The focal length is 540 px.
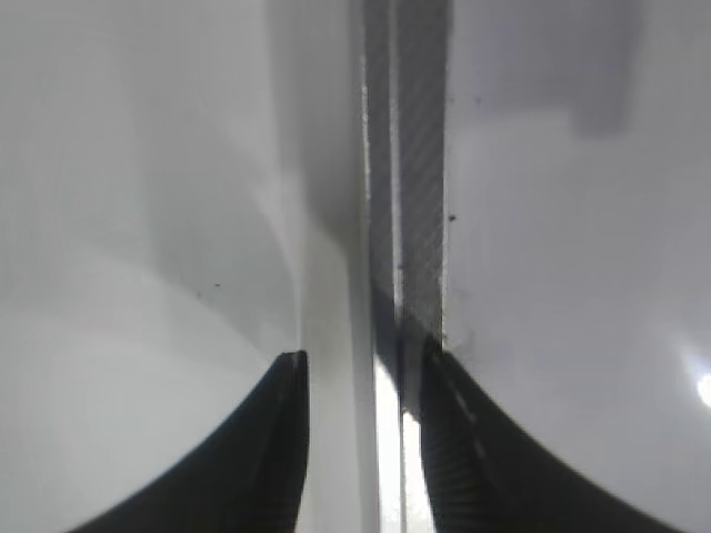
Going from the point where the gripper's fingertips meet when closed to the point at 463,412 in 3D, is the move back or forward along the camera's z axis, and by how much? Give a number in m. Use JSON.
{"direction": "back", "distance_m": 0.030}

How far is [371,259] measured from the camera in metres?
0.122

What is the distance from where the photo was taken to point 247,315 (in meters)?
0.127

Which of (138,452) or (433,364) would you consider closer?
(433,364)

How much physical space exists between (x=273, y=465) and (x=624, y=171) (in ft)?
0.315

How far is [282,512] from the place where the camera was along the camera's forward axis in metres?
0.086

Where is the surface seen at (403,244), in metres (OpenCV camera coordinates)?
(0.011, -0.001, 0.122)

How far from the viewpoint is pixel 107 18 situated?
0.105m

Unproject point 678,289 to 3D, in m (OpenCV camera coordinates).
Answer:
(0.078, 0.010, 0.133)

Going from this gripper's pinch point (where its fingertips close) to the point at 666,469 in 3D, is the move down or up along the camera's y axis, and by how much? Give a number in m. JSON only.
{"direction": "down", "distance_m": 0.026}

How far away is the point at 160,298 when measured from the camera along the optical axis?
124 millimetres

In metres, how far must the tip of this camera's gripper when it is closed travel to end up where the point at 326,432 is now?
0.026

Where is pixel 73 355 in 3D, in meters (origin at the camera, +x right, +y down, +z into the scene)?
(-0.065, 0.025, 0.127)

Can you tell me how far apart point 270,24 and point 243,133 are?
0.022m

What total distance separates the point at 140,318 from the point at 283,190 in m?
0.045

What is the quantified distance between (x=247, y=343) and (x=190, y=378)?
17 mm

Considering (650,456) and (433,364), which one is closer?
(433,364)

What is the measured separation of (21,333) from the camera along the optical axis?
0.412 feet

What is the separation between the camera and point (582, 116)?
0.117 metres

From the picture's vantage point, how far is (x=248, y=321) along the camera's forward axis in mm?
128

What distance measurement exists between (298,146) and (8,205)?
0.062m

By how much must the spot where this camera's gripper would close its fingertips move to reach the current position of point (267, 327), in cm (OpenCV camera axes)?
(-2.4, -1.7, 0.9)

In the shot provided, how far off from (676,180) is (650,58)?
0.091 feet

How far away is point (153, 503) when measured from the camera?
2.57 inches
